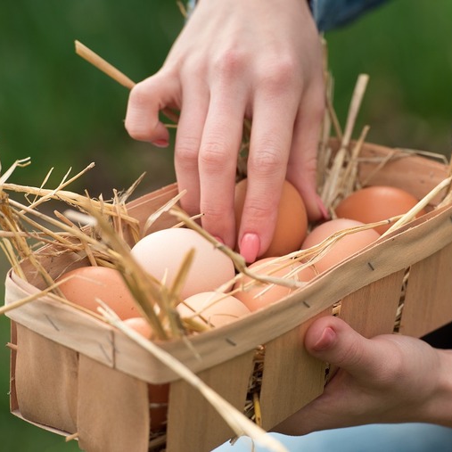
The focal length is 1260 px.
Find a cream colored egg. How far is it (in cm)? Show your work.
Location: (173, 254)
Edges: (135, 244), (234, 275)
Apparent size = √((234 - 135)² + (275 - 244)²) = 104 px
Actual size ≈ 5.4 cm
Distance = focal length · actual size / apparent size = 1260 · 5.4 / 104 = 65.4 cm
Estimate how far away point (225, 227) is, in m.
0.71
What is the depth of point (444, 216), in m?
0.70
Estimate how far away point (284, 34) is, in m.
0.74
